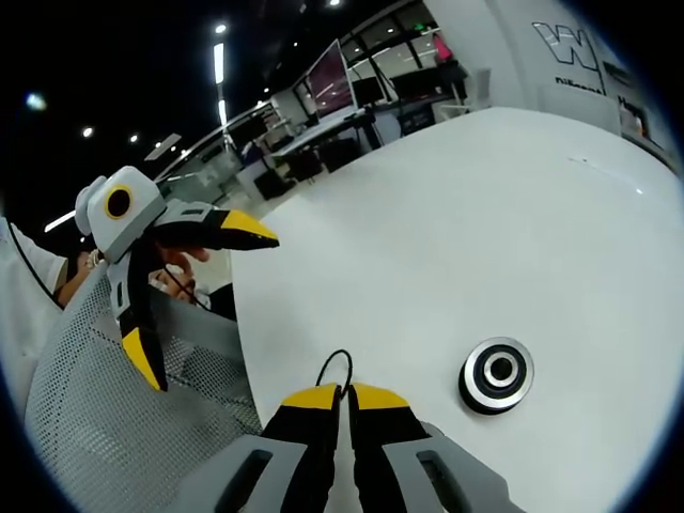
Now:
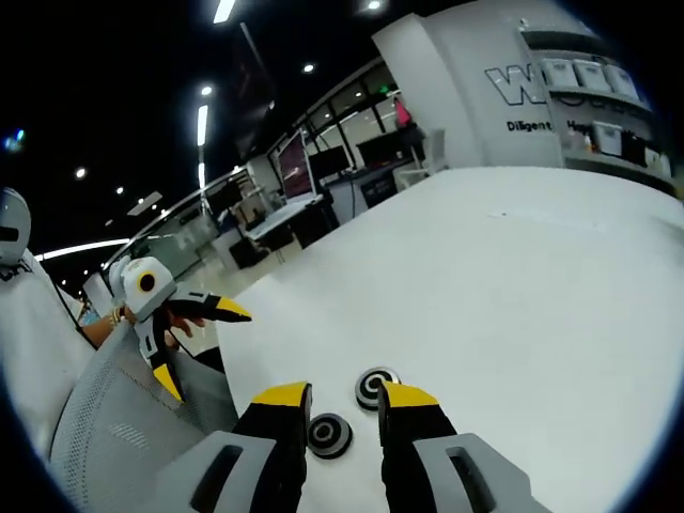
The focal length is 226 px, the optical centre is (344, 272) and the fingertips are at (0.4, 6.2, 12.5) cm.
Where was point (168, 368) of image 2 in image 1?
[141, 334]
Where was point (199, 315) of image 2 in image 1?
[199, 245]
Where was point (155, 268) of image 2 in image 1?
[131, 181]
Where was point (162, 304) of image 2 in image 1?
[145, 232]
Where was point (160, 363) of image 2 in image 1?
[131, 328]
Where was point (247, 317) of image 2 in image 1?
[271, 241]
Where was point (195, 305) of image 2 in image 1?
[190, 227]
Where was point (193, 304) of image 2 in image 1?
[189, 225]
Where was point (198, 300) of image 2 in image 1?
[194, 220]
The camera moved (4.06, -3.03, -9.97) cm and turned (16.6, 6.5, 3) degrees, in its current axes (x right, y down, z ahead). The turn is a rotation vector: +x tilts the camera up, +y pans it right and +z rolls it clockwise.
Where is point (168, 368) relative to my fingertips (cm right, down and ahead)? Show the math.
Match in image 1: (141, 334)
Lens distortion: significant, but it mostly cancels in the depth
Corrected for the turn = (141, 334) rotated by (-16.6, -6.5, -3) degrees = (56, 443)
Disparity in x = 56 - 168 = -112 px
Pixels from centre = 56 - 344 = -288 px
Depth = (focal length * move right - pixels from centre * move ahead) / disparity = (226 * 4.06 - (-288) * (-9.97)) / (-112) = (917.56 - 2871.36) / (-112) = -1953.8 / (-112) = 17.4 cm
Right of the camera: about -19.3 cm
Down from the camera: about 10.5 cm
Offset = (right, down, depth) - fingertips = (-19.3, 10.5, 17.4) - (0.4, 6.2, 12.5) = (-19.7, 4.3, 4.9) cm
Is that point where the fingertips would close? no
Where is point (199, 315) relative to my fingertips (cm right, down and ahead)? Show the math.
Match in image 1: (199, 245)
Lens distortion: too large to triangulate
Depth by eye: about 25.1 cm
Right of the camera: about -19.3 cm
Down from the camera: about 5.8 cm
Offset = (right, down, depth) - fingertips = (-19.3, 5.8, 25.1) - (0.4, 6.2, 12.5) = (-19.7, -0.4, 12.6) cm
Is that point where the fingertips would close? no
